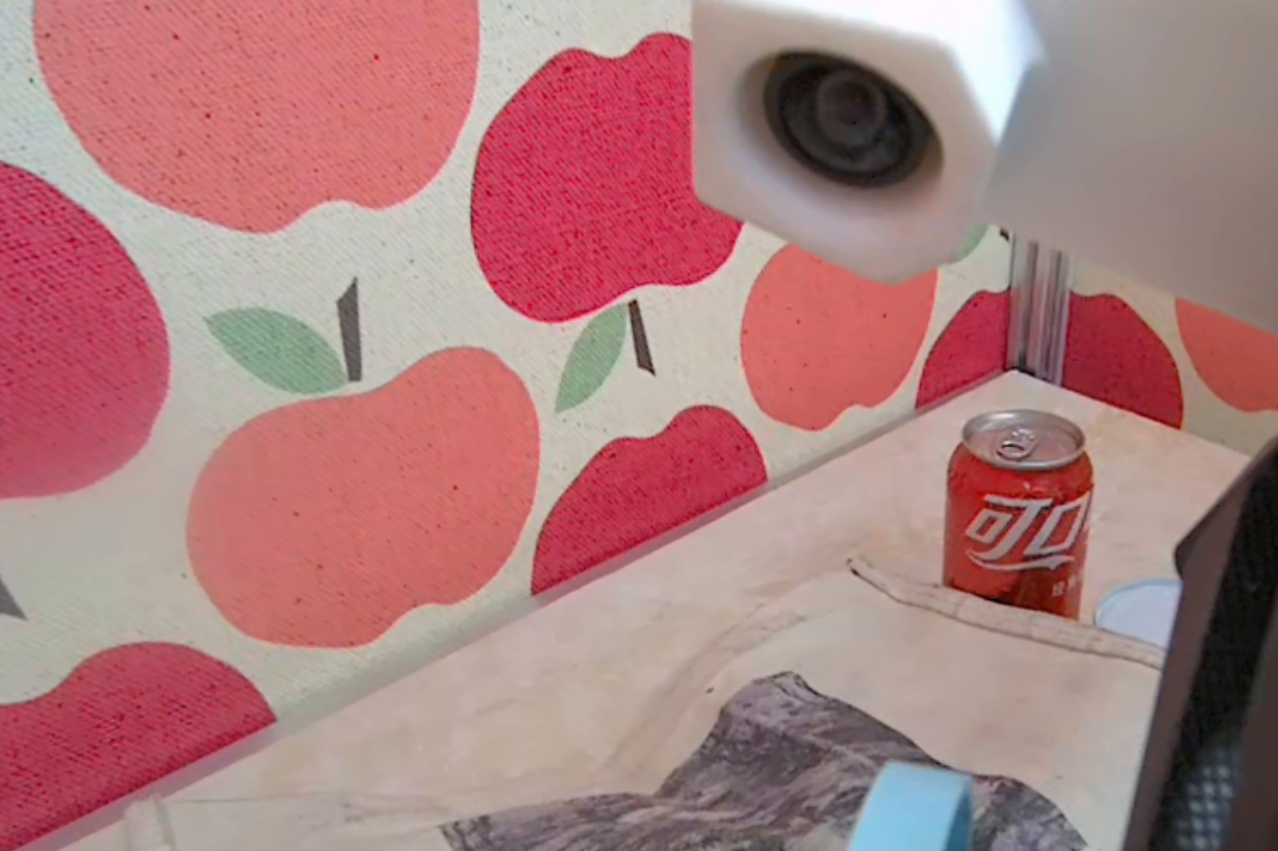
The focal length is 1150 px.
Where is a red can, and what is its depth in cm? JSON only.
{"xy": [1024, 480], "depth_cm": 49.2}
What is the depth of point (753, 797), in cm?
40.5
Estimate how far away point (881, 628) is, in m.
0.53
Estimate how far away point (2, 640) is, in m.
0.48
